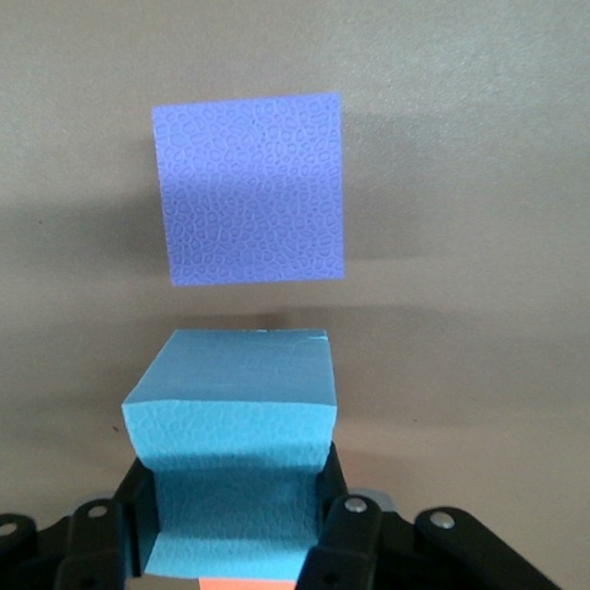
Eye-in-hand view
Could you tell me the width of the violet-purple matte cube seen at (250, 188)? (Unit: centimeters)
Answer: Close to 5.8 cm.
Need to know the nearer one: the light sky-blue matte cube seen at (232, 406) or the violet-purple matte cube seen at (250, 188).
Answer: The nearer one is the light sky-blue matte cube.
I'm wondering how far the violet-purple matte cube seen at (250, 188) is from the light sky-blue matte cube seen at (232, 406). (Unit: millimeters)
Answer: 68 mm
